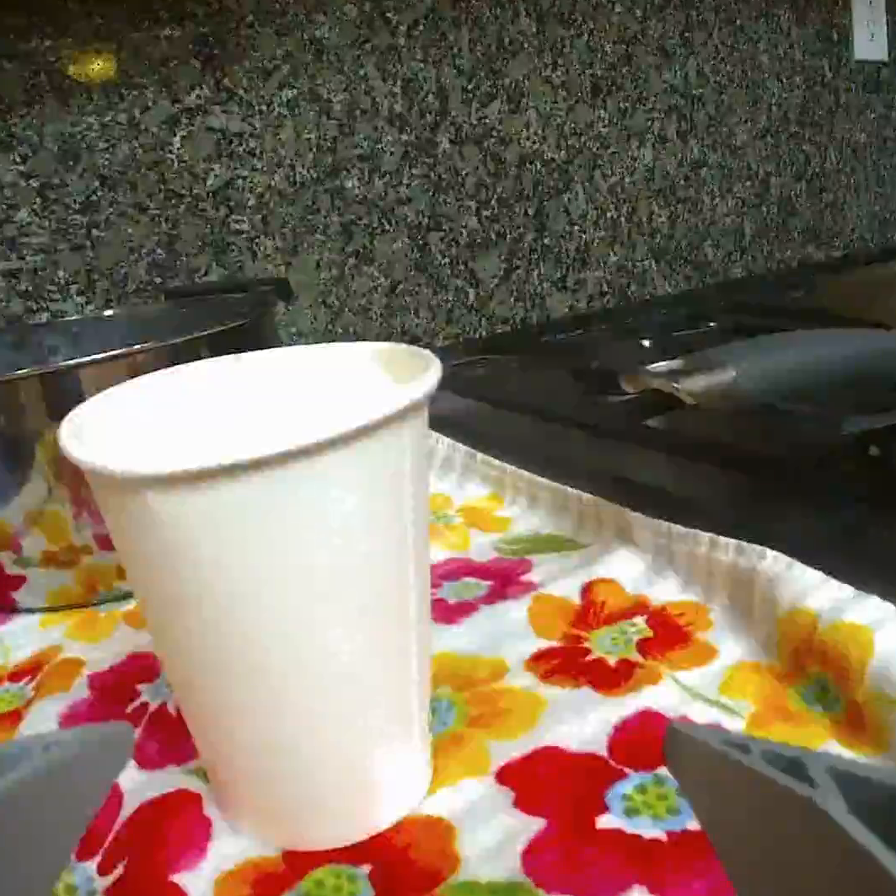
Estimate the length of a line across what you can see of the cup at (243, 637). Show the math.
Real span ≈ 12.2 cm
Edge pixels: (239, 827), (251, 352)
Apparent span = √((251 - 239)² + (827 - 352)²) = 475 px
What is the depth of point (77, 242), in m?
0.54
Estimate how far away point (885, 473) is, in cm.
30.7
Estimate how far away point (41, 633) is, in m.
0.32
